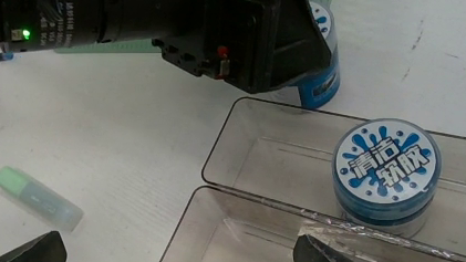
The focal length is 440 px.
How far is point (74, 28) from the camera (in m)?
0.219
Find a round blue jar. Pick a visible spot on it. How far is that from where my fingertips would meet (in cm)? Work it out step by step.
Where the fingertips would meet: pixel (178, 244), depth ≈ 14.9 cm
Round blue jar: pixel (387, 159), depth ≈ 26.9 cm
Ahead = object depth - fingertip depth = 26.9 - 14.9 = 12.0 cm
Right of the fingertips ≈ 12.5 cm
Down from the fingertips ≈ -4.0 cm
Distance = √(ahead² + right² + down²) = √(12.0² + 12.5² + (-4.0)²) = 17.8 cm
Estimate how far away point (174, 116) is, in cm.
43.4
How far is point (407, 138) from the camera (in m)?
0.270
